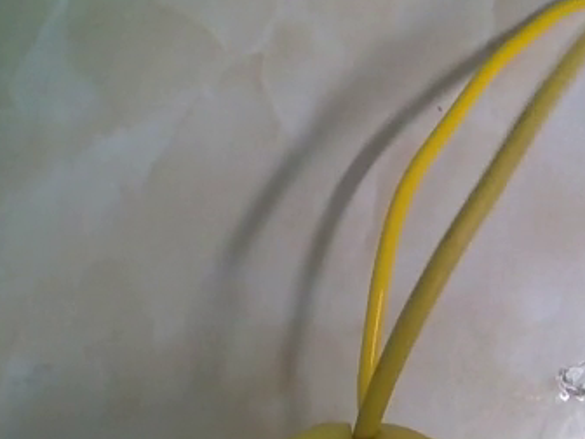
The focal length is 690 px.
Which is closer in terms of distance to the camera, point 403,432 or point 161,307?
point 403,432

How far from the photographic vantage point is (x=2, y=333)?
0.389ft

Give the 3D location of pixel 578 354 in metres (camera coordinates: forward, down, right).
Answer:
(0.117, 0.024, 0.051)

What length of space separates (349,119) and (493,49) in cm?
2.9

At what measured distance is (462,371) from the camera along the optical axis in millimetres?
117

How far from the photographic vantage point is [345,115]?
4.71 inches

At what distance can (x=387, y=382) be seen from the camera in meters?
0.115

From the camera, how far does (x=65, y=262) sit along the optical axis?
119 millimetres

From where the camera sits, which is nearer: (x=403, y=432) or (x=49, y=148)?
(x=403, y=432)

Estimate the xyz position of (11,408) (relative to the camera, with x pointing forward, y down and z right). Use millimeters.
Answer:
(118, 31, -46)

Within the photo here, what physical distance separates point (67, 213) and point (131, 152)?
15 millimetres

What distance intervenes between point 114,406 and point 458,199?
6.8cm

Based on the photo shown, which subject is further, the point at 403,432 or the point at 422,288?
the point at 422,288

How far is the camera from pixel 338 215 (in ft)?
0.389

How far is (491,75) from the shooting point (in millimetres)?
119

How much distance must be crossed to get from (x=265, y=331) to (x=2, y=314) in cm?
4.4

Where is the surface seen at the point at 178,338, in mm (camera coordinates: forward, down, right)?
(118, 20, -19)

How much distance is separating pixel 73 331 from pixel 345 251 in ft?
0.156

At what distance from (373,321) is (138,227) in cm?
4.3

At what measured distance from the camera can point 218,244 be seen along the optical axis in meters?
0.119

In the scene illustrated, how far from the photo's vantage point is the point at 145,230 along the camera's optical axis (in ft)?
0.391
